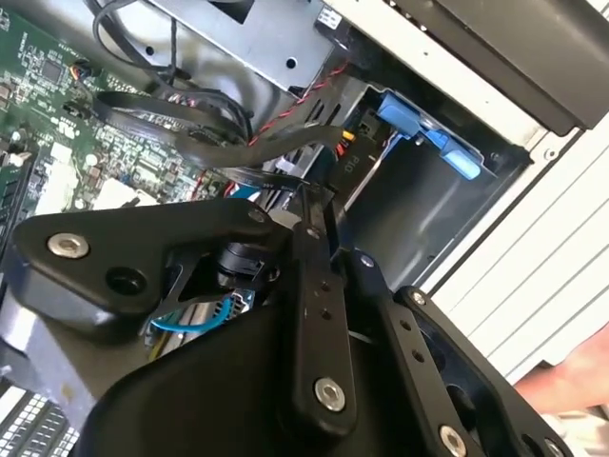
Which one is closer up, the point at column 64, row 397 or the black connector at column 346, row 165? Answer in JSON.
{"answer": "point at column 64, row 397"}

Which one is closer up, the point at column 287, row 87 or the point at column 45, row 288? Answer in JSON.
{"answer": "point at column 45, row 288"}

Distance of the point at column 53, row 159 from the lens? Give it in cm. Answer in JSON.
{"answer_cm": 28.7}

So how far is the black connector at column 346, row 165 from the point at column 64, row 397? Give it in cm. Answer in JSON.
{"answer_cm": 11.8}

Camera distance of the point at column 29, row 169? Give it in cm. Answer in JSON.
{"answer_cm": 28.8}

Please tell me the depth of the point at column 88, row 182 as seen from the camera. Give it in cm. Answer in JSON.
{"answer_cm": 29.4}

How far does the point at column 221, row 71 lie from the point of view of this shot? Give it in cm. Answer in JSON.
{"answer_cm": 27.1}

